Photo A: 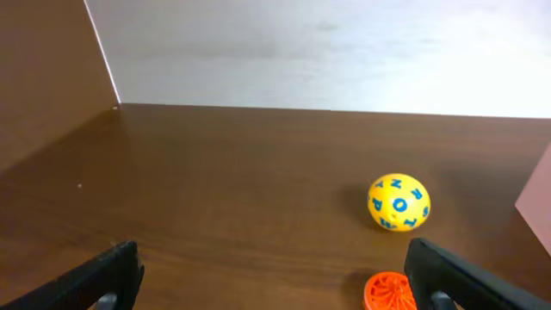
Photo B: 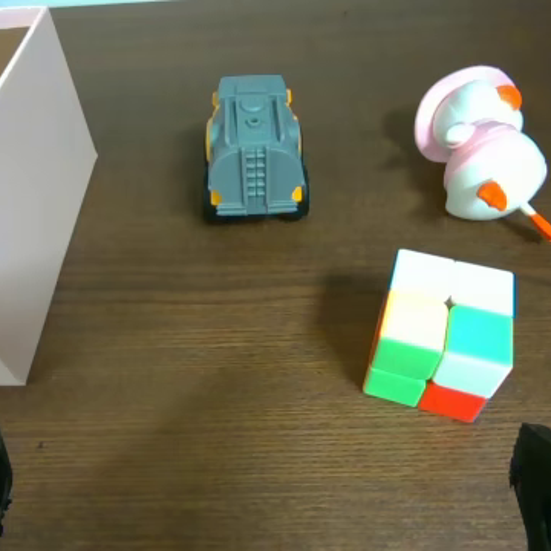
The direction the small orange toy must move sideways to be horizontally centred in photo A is left.
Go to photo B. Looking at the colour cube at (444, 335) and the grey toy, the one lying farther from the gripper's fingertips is the grey toy.
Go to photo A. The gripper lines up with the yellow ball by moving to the right.
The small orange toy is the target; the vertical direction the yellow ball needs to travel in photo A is down.
